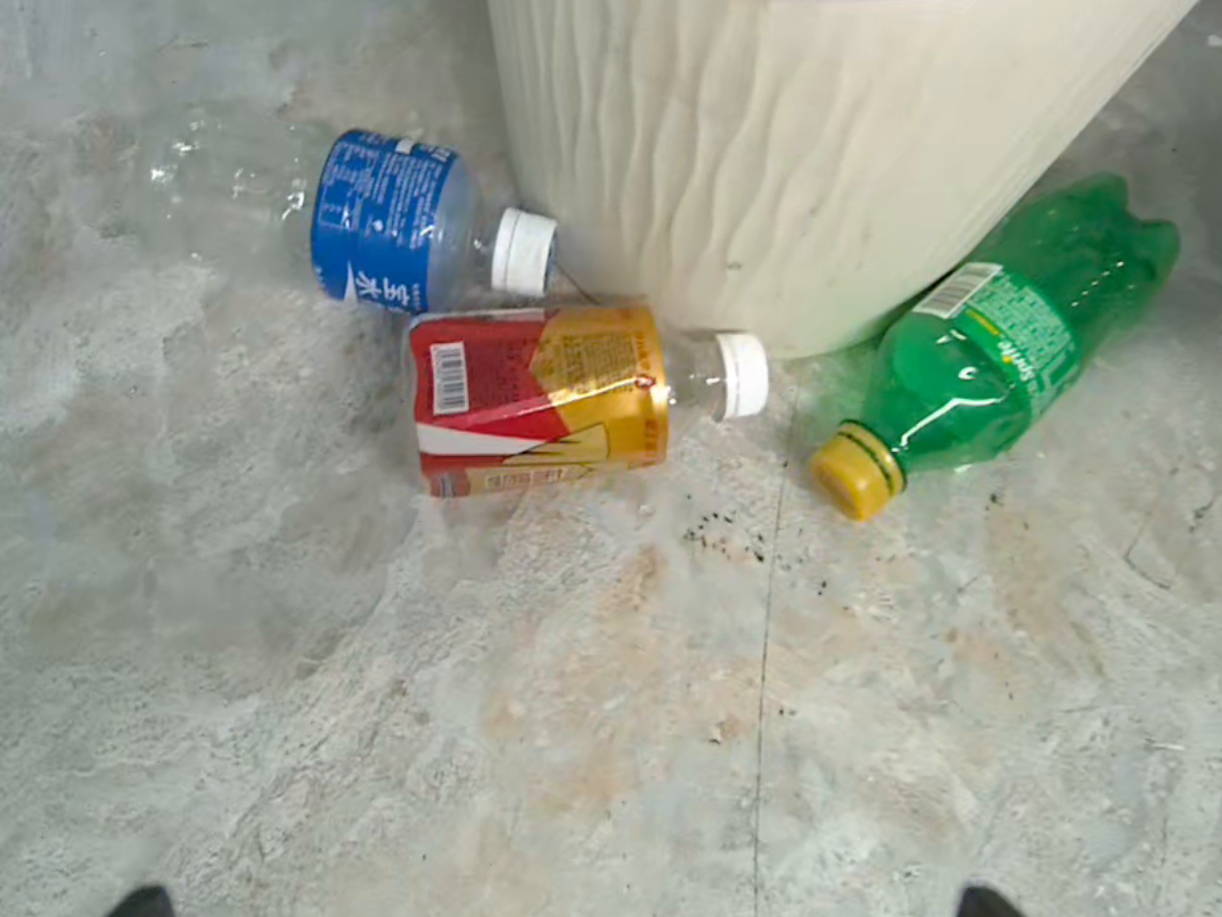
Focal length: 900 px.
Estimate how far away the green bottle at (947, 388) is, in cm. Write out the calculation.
Real span ≈ 15.4 cm
Opposite edges: (835, 501), (1127, 208)
Apparent span = √((1127 − 835)² + (501 − 208)²) = 414 px
Distance from the camera = focal length × real span / apparent span = 900 × 15.4 / 414 = 33.5 cm
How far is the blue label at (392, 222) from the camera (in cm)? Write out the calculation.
Real span ≈ 4.6 cm
Opposite edges: (316, 207), (439, 232)
Apparent span = √((439 − 316)² + (232 − 207)²) = 126 px
Distance from the camera = focal length × real span / apparent span = 900 × 4.6 / 126 = 32.9 cm
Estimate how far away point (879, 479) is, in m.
0.322
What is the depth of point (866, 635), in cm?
33.8
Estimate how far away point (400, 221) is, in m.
0.330
